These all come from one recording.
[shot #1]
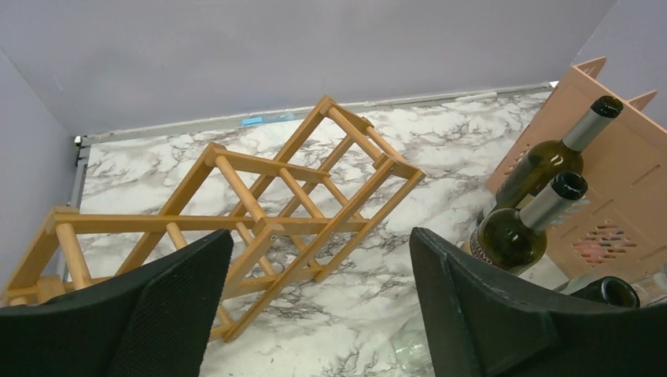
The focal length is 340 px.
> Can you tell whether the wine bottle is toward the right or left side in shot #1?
right
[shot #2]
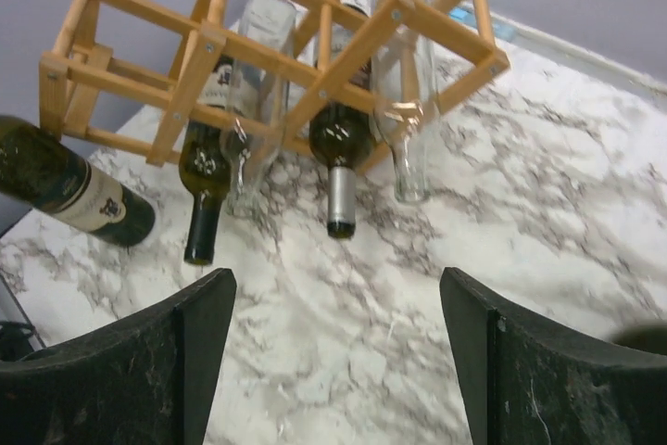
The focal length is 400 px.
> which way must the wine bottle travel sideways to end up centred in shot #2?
right
